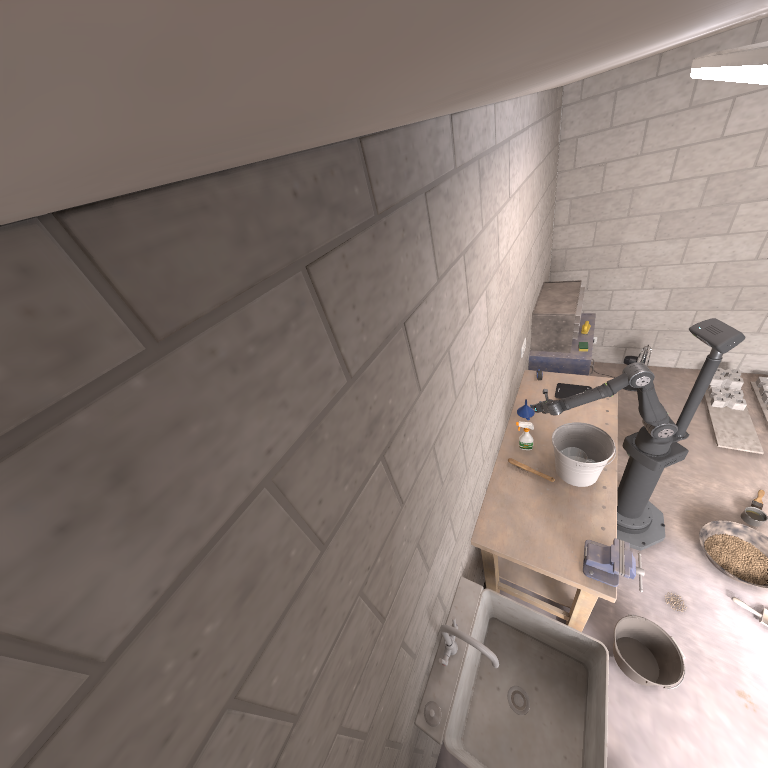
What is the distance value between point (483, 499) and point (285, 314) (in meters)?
1.709

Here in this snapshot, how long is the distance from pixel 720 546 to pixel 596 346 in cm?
214.5

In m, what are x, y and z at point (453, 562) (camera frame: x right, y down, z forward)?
(0.316, 0.811, 1.377)

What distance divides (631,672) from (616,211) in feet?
10.840

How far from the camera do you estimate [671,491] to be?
2.333 m

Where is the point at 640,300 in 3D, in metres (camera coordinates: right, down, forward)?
(2.544, -0.828, 3.007)

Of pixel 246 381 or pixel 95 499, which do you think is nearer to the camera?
pixel 95 499

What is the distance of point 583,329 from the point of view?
2597 millimetres

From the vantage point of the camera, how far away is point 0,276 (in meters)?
0.216

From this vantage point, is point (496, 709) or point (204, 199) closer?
point (204, 199)

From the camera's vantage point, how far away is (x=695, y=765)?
141.8 cm

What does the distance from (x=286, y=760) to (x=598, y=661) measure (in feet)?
4.430

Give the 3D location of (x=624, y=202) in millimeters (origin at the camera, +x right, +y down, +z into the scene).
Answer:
(2073, -1565, 2614)

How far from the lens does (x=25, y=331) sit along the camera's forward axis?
0.229 meters

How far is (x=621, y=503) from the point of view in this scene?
211.6 cm

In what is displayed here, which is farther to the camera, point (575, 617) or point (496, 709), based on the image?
point (575, 617)

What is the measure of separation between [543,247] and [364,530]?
2.772 meters

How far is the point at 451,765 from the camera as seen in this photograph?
159.7cm

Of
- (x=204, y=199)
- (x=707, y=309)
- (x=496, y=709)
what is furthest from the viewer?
(x=707, y=309)

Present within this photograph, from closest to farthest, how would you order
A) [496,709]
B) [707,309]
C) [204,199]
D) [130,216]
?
[130,216], [204,199], [496,709], [707,309]

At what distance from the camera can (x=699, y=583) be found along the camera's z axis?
6.214 ft

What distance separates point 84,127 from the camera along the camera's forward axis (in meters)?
0.090

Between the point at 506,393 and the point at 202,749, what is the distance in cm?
192.4
